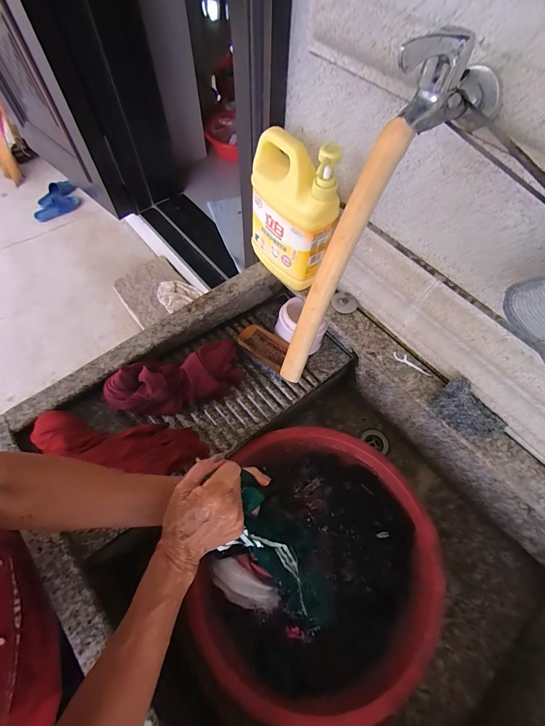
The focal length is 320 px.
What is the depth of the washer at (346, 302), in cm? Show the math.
Edge pixels: (331, 302), (358, 302)
True span ~ 5.0 cm
Span in the image = 358 - 331 = 27 px
Distance = focal length * true span / span in the image = 320 * 5.0 / 27 = 59.3 cm
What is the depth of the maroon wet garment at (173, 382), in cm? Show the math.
Edge pixels: (107, 402), (239, 365)
True span ~ 22.9 cm
Span in the image = sqrt((239 - 107)**2 + (402 - 365)**2) = 137 px
Distance = focal length * true span / span in the image = 320 * 22.9 / 137 = 53.5 cm
